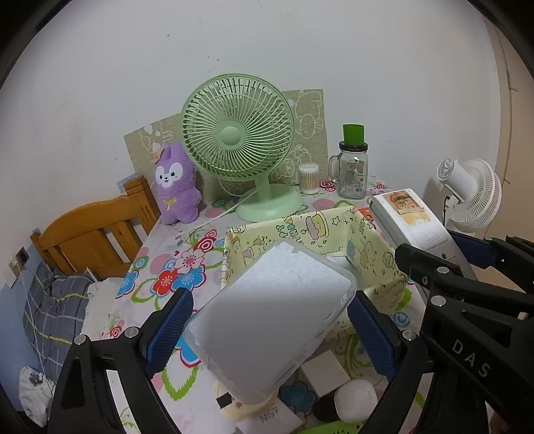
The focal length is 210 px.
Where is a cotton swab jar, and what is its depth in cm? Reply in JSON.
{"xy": [309, 178], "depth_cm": 52.1}
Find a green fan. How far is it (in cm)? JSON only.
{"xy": [237, 140], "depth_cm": 32.3}
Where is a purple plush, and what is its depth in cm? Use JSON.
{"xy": [175, 183], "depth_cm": 48.0}
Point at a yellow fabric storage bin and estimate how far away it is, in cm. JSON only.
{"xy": [374, 243], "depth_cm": 23.8}
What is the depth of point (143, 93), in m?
0.397
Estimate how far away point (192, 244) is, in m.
0.443
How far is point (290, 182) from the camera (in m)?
0.609
